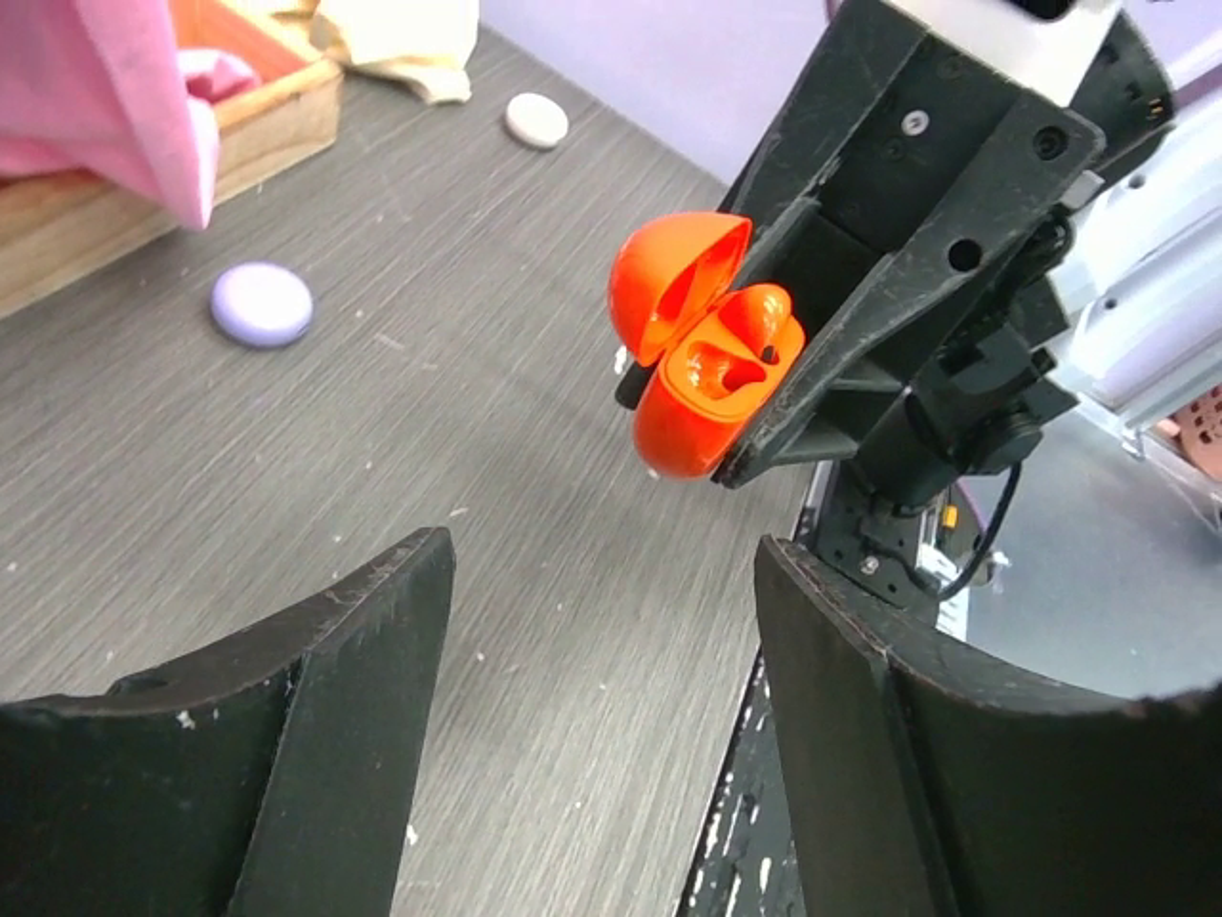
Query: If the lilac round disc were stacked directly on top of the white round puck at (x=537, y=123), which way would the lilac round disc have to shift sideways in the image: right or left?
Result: right
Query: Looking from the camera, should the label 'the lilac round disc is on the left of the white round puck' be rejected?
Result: no
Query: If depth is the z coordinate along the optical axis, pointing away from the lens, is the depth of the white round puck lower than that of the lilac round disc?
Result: no
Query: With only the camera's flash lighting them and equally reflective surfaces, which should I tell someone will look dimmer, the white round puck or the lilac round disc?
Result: the white round puck
